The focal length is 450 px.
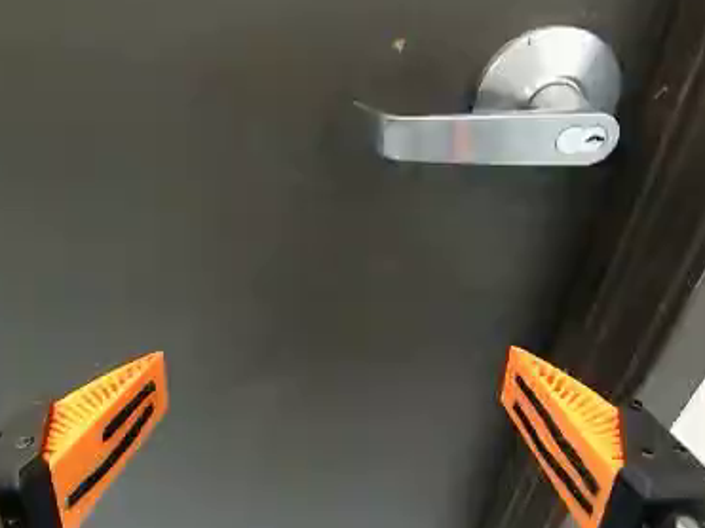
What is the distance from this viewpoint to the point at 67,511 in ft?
0.394

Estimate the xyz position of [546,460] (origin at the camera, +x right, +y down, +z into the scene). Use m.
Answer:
(0.065, 0.066, 0.156)

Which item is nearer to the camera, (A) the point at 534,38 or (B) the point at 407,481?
(A) the point at 534,38

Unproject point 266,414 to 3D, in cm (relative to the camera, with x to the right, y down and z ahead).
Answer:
(-8.7, 15.3, 45.5)

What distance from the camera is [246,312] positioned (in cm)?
38.6

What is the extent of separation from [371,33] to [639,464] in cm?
25.0

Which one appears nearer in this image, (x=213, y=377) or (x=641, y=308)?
(x=641, y=308)

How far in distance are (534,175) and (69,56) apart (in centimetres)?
31.8

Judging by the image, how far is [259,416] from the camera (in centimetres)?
45.7

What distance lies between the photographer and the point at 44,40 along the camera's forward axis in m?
0.273

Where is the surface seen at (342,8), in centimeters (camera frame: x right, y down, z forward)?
(-0.6, -15.0, 26.5)

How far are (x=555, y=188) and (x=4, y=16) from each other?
14.75 inches

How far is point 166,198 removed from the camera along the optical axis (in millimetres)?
332

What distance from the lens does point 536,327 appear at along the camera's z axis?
389mm

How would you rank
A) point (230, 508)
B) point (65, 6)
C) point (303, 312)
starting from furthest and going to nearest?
point (230, 508), point (303, 312), point (65, 6)

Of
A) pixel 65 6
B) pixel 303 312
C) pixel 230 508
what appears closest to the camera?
pixel 65 6

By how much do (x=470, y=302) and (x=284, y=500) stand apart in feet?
1.133

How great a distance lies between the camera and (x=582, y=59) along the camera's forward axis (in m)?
0.270

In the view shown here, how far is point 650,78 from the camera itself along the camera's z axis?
0.283 meters

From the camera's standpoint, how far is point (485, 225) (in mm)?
338

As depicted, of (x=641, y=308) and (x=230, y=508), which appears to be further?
(x=230, y=508)

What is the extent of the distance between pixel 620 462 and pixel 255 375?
348 mm

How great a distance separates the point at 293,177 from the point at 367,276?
100 millimetres
